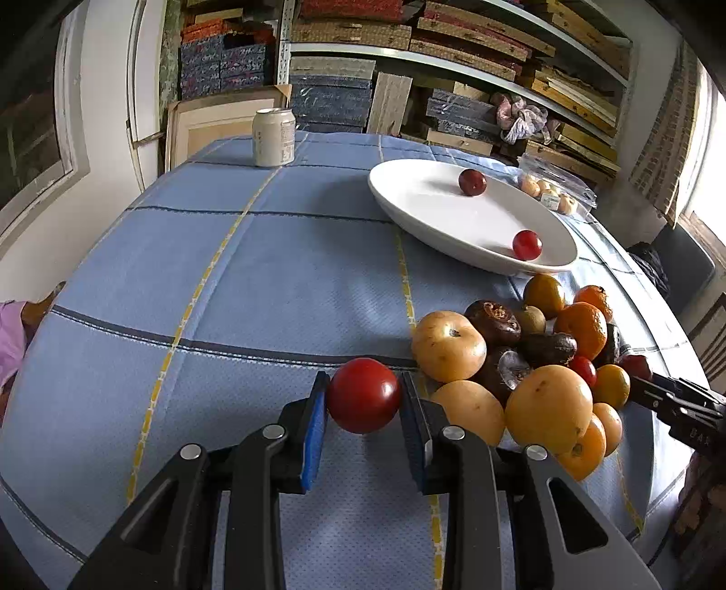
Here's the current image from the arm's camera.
The breadth of the small round red fruit at pixel [363, 395] is about 3.0 centimeters.
Between the white oval dish at pixel [431, 213] and the small round red fruit at pixel [363, 395], the one more in the foreground is the small round red fruit.
The photo places the pale drink can at pixel [273, 137] at a depth of 32.3 centimeters.
